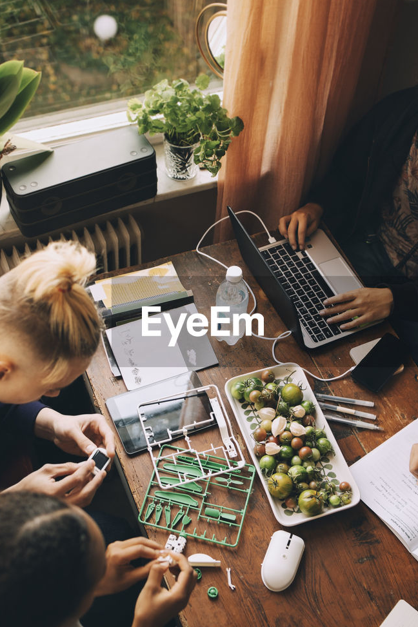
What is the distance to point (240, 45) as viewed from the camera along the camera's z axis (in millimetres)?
1358

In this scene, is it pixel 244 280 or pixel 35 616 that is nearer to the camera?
pixel 35 616

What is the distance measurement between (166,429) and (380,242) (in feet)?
3.10

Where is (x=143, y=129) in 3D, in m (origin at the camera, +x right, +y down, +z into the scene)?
(-0.18, -0.50, 1.50)

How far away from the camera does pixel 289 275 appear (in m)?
1.49

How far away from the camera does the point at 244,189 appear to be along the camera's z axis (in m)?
1.69

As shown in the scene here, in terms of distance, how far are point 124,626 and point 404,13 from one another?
1811 millimetres

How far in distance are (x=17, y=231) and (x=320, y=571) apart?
1.15 m

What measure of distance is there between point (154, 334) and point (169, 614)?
0.62 metres

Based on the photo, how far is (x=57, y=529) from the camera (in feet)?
2.46

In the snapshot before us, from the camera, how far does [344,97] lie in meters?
1.58

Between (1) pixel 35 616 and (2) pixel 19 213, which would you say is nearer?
(1) pixel 35 616

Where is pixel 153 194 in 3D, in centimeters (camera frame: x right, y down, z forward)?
(-16, -35, 163)

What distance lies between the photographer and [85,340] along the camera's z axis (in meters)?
1.00

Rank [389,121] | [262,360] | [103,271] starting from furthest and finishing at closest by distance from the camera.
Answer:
1. [103,271]
2. [389,121]
3. [262,360]

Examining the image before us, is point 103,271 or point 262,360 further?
point 103,271

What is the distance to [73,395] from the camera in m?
1.77

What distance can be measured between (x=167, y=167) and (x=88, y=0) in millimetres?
514

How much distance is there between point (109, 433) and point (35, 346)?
0.32 meters

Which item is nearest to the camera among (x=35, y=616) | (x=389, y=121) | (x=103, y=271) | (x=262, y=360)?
(x=35, y=616)

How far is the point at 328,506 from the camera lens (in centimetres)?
112

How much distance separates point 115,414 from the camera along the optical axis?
1.22 metres

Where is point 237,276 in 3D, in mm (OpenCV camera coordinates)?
(64, -85, 1284)
